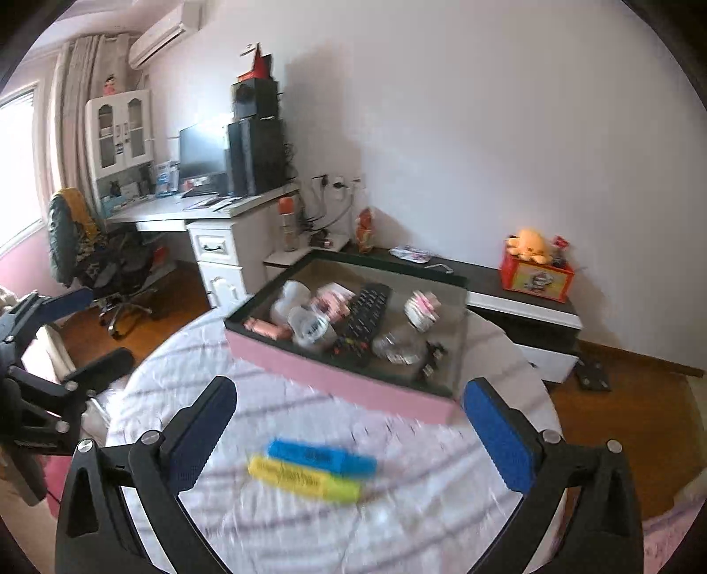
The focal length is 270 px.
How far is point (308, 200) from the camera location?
1370mm

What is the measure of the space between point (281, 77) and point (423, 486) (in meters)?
1.642

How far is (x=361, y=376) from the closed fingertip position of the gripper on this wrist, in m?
0.127

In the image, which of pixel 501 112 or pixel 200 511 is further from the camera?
pixel 501 112

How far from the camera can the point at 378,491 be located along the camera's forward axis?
19.5 centimetres

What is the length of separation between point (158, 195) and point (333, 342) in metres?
2.174

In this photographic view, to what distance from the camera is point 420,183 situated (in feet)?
3.729

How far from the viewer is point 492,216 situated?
3.564ft

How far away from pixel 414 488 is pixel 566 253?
1360 millimetres

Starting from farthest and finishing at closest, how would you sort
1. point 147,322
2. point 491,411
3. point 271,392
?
point 147,322 > point 271,392 > point 491,411

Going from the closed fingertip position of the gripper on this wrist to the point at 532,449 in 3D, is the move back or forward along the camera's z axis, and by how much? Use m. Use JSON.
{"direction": "back", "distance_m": 0.073}

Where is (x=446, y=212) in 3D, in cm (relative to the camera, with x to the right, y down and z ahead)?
(45.8, -42.1, 116.4)

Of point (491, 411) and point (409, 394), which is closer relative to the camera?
point (491, 411)

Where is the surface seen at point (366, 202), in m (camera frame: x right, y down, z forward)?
(0.096, -0.494, 1.281)

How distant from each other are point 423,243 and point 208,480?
1292 mm

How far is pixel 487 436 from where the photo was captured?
0.263ft

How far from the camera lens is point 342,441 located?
240 mm

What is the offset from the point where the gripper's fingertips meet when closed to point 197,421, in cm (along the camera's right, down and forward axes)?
(-5.1, 0.3, -5.5)

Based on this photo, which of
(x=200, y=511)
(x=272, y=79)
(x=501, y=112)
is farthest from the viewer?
(x=272, y=79)

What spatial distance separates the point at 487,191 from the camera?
1.040 m

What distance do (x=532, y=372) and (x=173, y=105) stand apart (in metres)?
2.406

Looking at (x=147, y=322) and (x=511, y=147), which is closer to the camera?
(x=511, y=147)

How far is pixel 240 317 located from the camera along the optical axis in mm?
331

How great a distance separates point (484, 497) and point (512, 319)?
93.1cm

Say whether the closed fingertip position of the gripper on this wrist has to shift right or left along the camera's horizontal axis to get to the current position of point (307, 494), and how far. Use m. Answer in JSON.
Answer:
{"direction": "left", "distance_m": 0.035}

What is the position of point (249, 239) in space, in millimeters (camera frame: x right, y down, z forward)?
(-421, -271, 1101)

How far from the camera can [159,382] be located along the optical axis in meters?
0.285
